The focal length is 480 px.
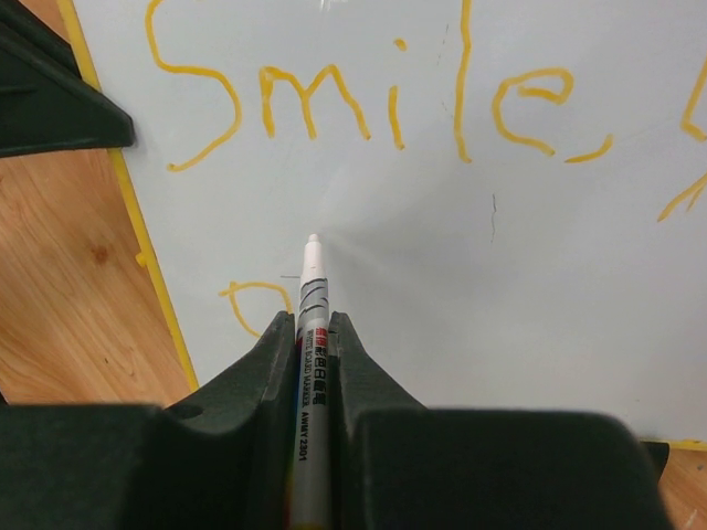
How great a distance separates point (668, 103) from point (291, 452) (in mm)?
163

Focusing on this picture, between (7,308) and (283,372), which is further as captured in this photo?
(7,308)

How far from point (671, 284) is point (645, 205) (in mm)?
43

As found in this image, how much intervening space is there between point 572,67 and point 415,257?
0.295 ft

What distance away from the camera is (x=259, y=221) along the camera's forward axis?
203 millimetres

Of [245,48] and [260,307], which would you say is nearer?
[245,48]

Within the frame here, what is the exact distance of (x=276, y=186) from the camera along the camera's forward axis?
7.56 inches

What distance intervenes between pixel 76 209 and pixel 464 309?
0.324 m

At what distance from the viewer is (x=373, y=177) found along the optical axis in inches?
7.33

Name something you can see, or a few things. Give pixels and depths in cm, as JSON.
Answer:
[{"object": "white marker", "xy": [310, 298], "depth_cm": 15.6}]

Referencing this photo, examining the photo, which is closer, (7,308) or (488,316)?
(488,316)

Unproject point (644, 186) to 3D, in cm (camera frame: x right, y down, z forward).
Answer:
(10.6, -2.9, 17.7)

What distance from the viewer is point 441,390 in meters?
0.255

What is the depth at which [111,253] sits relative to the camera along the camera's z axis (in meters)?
0.359

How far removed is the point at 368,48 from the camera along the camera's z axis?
6.27 inches

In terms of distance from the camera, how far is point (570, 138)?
0.557 feet

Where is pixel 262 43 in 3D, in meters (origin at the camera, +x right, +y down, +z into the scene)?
(-0.031, -0.076, 0.161)

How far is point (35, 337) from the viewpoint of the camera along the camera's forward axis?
34.2 centimetres
